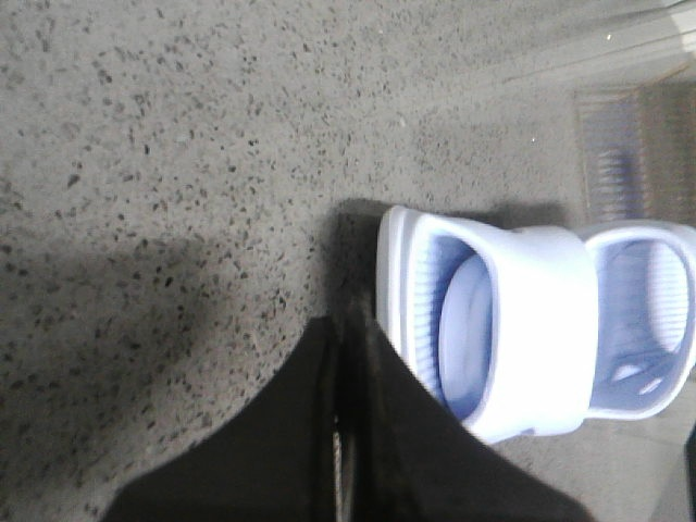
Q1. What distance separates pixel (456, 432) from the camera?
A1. Depth: 7.6 cm.

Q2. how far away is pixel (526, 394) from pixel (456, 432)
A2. Just about 14.9 cm.

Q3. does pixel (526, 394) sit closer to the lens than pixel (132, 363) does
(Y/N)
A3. N.

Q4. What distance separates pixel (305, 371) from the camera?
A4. The depth is 9.5 cm.

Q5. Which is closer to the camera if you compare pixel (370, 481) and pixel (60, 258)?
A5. That would be pixel (370, 481).

